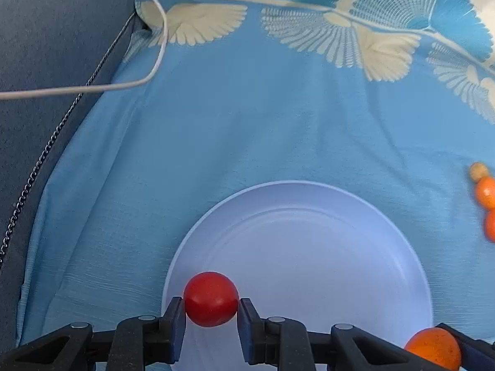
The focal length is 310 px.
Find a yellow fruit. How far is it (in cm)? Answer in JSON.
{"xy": [474, 173], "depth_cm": 26.2}
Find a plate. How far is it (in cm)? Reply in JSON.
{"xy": [312, 253], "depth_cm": 22.5}
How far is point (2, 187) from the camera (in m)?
0.189
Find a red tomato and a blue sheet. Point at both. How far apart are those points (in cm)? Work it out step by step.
Red tomato: pixel (211, 298), depth ≈ 13.8 cm
Blue sheet: pixel (377, 99), depth ≈ 31.6 cm
Gap across the image ≈ 27.8 cm
Depth gap = 31.6 - 13.8 = 17.8 cm
Distance = sqrt(gap across the image^2 + depth gap^2) = sqrt(27.8^2 + 17.8^2) = 33.0 cm
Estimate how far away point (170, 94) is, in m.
0.315
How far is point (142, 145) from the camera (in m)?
0.282
